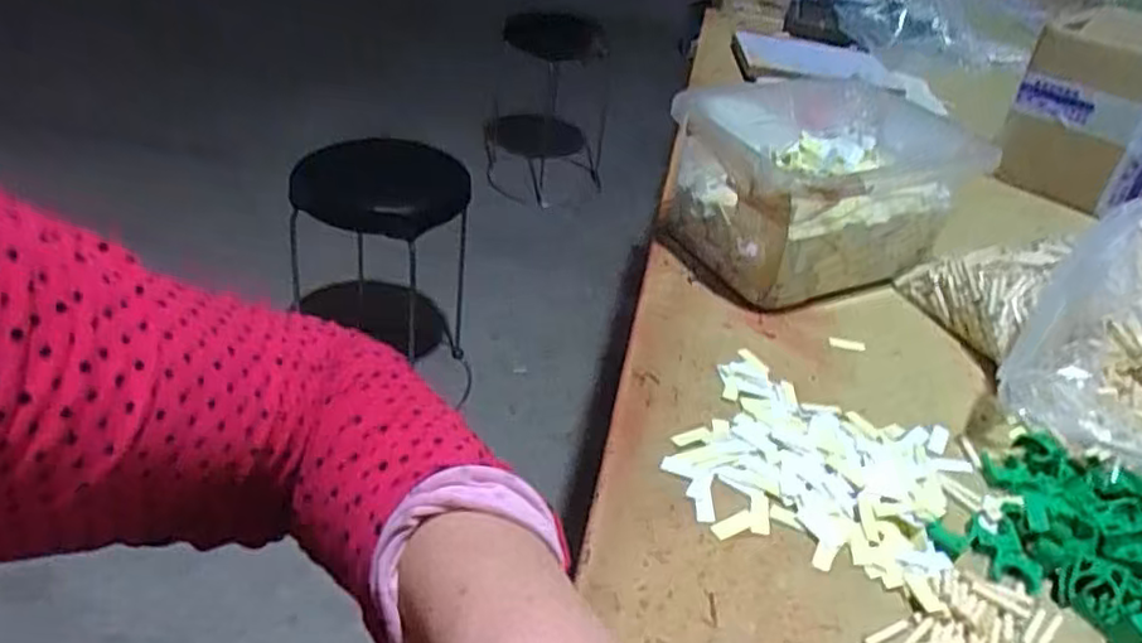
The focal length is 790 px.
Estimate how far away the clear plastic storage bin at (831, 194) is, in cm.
69.8
